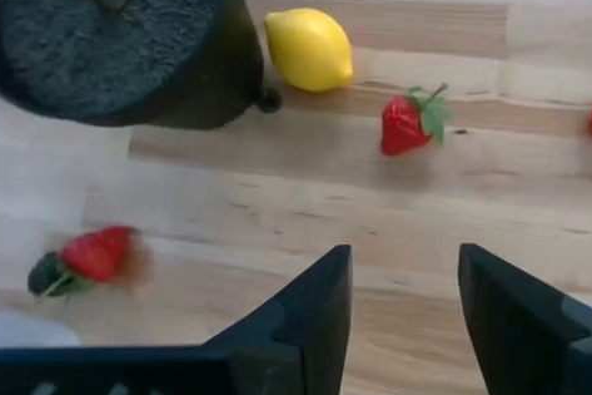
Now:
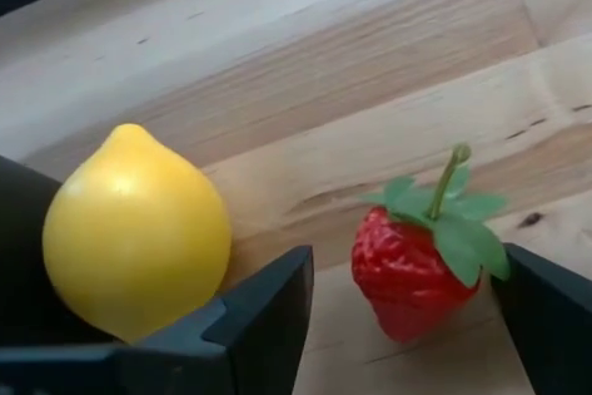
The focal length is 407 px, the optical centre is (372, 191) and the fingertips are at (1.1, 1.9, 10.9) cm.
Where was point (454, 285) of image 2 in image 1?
[421, 135]
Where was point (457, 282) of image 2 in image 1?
[423, 134]
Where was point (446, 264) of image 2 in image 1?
[421, 126]
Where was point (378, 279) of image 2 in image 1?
[392, 120]
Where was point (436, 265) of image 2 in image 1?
[417, 125]
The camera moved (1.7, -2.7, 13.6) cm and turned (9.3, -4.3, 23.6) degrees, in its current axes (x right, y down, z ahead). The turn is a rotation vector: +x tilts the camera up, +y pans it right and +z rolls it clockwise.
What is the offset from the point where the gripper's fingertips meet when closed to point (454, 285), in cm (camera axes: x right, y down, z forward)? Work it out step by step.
Same point in image 1: (421, 135)
Lens distortion: small
Corrected for the turn = (421, 135) rotated by (-9.3, 4.3, -23.6) degrees = (438, 178)
Shift in y = 178 − 285 = -107 px
Pixels from centre = 178 − 191 = -13 px
Depth = (focal length × move down − pixels from centre × move ahead) ÷ shift = (407 × (-2.7) − (-13) × 13.6) ÷ (-107) = (-1098.9 − (-176.8)) ÷ (-107) = -922.1 ÷ (-107) = 8.6 cm
Right of the camera = (x − centre x) × depth ÷ focal length = (454 − 372) × 8.6 ÷ 407 = 1.7 cm
Down from the camera = (y − centre y) × depth ÷ focal length = (285 − 191) × 8.6 ÷ 407 = 2.0 cm
From the fingertips = (right, down, depth) − fingertips = (1.7, 2.0, 8.6) − (1.1, 1.9, 10.9) = (0.6, 0.1, -2.3) cm
Between the fingers? yes
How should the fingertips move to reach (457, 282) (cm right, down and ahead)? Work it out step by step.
Same point in image 1: (423, 134)
Lens distortion: small
Corrected for the turn = (423, 134) rotated by (-9.3, 4.3, -23.6) degrees = (439, 177)
Shift in y = 177 − 282 = -105 px
Pixels from centre = 177 − 191 = -14 px
Depth = (focal length × move down − pixels from centre × move ahead) ÷ shift = (407 × (-2.7) − (-14) × 13.6) ÷ (-105) = (-1098.9 − (-190.4)) ÷ (-105) = -908.5 ÷ (-105) = 8.7 cm
Right of the camera = (x − centre x) × depth ÷ focal length = (457 − 372) × 8.7 ÷ 407 = 1.8 cm
Down from the camera = (y − centre y) × depth ÷ focal length = (282 − 191) × 8.7 ÷ 407 = 1.9 cm
From the fingertips = (right, down, depth) − fingertips = (1.8, 1.9, 8.7) − (1.1, 1.9, 10.9) = (0.7, 0.0, -2.2) cm
Between the fingers? yes
